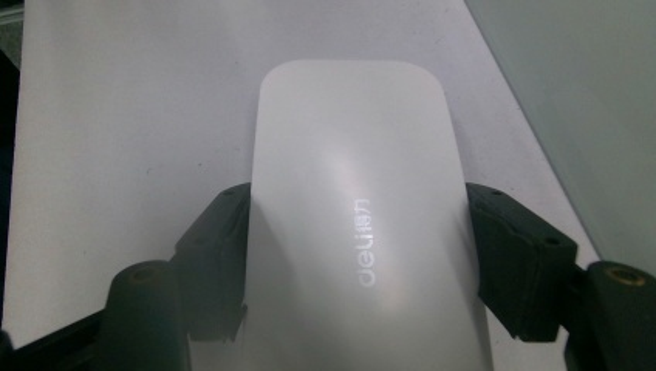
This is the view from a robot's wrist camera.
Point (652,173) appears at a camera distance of 4.0 in.
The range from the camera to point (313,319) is 3.0 in.
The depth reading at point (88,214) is 4.9 in.
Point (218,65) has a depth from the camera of 5.6 in.
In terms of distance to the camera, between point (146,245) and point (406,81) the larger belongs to point (146,245).
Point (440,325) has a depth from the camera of 3.0 in.
